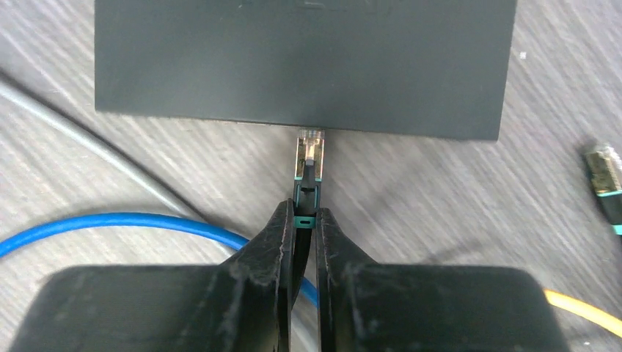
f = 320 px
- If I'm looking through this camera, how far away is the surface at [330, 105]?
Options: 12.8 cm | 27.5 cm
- 12.8 cm
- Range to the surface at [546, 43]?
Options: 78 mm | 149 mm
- 149 mm
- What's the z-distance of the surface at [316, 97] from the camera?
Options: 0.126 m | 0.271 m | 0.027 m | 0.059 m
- 0.126 m
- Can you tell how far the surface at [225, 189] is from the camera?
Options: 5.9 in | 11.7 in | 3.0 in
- 5.9 in
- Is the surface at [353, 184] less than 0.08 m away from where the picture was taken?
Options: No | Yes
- No
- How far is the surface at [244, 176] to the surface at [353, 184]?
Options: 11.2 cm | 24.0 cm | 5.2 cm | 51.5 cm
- 5.2 cm
